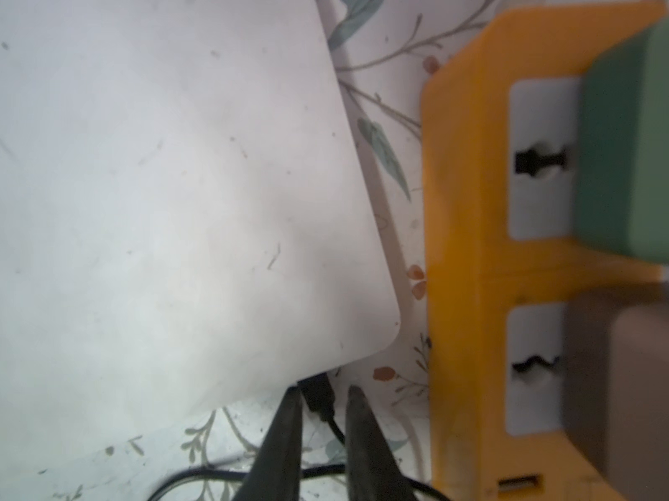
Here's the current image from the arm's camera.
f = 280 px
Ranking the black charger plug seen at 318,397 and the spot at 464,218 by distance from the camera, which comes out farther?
The black charger plug seen at 318,397
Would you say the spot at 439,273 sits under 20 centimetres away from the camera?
Yes
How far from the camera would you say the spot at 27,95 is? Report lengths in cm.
6.9 centimetres
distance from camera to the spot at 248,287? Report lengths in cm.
8.2 centimetres
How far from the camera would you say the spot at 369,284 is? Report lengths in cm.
8.6 centimetres
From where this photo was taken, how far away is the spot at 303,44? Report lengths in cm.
7.4 centimetres
